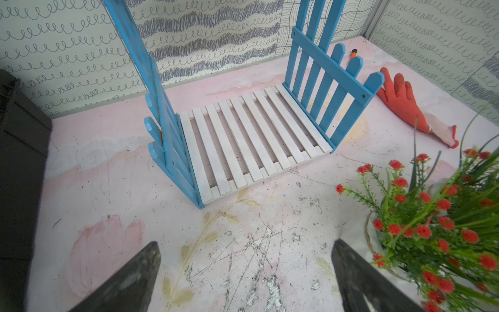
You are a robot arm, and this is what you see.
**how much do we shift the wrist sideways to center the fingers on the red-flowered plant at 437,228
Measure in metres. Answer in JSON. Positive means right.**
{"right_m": 0.165}

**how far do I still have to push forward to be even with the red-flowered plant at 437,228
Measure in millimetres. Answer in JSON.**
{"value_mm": 44}

